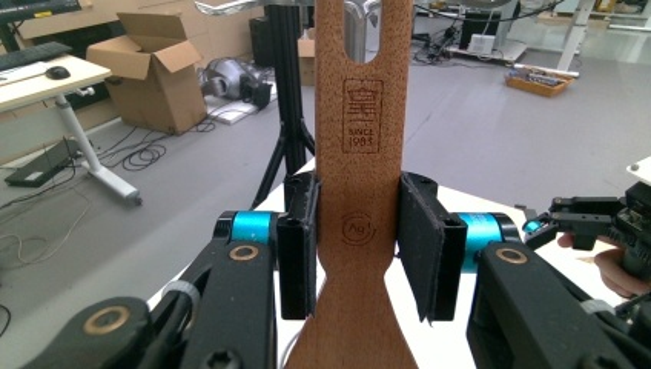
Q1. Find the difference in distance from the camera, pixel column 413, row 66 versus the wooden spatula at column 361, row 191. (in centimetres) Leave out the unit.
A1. 308.4

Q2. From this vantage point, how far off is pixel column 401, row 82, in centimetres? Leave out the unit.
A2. 9.1

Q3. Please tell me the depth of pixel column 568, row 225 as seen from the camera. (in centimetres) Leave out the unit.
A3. 33.5

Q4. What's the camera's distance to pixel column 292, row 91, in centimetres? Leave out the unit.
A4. 138.2

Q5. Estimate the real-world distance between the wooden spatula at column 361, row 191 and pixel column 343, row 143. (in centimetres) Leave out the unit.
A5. 1.5

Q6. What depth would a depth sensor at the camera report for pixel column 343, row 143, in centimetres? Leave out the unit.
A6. 9.5

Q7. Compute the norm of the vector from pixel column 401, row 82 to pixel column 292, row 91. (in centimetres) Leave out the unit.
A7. 134.9

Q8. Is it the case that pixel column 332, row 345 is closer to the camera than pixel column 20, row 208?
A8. Yep.

